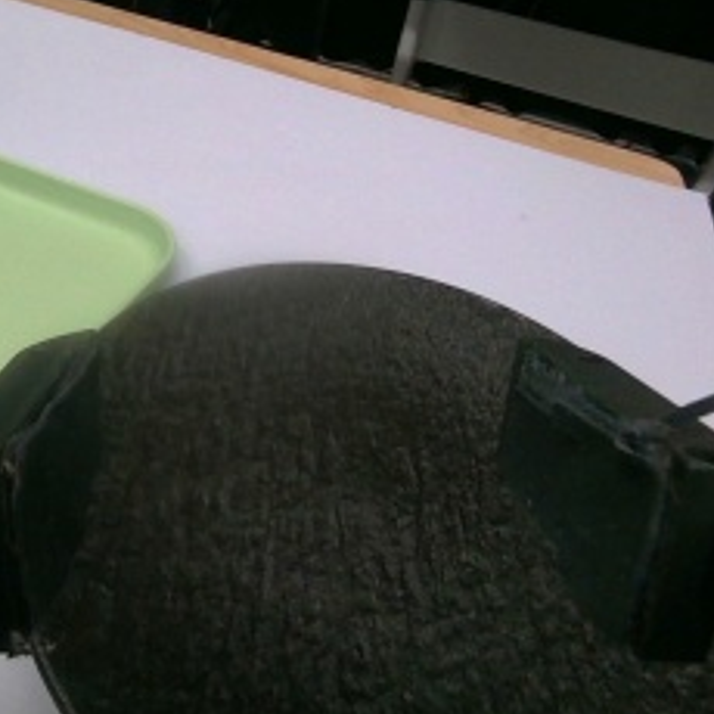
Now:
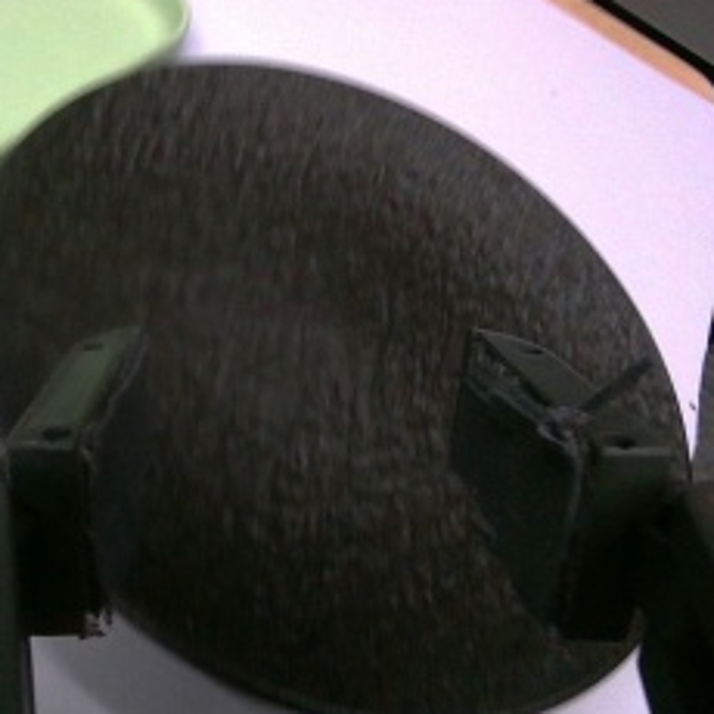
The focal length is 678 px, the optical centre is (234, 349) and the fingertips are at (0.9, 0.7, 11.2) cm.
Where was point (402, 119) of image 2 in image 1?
[384, 284]
